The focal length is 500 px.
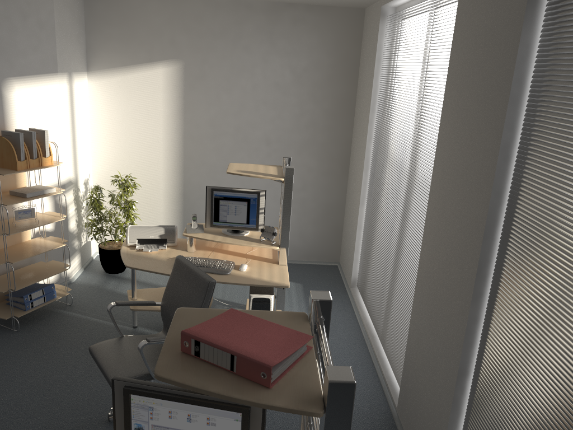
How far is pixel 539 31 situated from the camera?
2.07 metres

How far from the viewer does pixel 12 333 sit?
167 inches

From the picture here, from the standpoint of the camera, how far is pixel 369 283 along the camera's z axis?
15.9 ft

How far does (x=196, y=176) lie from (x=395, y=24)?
2.73m

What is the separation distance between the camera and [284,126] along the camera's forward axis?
5712 mm

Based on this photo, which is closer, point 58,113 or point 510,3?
point 510,3

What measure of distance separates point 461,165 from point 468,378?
3.61ft

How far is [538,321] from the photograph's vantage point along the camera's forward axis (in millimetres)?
1958

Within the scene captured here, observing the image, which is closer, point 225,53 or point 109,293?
point 109,293

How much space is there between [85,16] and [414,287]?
14.4 feet

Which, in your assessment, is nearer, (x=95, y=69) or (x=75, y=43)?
(x=75, y=43)

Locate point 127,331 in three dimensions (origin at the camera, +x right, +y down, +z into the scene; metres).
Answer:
(-1.41, 1.03, 4.40)

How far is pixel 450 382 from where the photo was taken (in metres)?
2.62

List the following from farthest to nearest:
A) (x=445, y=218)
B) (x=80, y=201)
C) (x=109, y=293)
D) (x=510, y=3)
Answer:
(x=80, y=201) > (x=109, y=293) > (x=445, y=218) > (x=510, y=3)

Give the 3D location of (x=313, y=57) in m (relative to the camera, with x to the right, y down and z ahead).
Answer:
(0.29, -1.74, 5.50)

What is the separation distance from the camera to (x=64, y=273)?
4694mm

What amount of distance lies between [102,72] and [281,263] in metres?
3.08

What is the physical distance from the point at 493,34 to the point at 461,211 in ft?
2.84

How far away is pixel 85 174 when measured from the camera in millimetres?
5549

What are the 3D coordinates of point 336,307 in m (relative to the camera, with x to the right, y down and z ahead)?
(0.51, 0.95, 5.09)

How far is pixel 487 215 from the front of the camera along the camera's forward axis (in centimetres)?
230

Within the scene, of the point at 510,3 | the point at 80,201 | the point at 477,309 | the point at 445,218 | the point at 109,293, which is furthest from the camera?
the point at 80,201

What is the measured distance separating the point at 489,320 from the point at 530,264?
0.44 metres
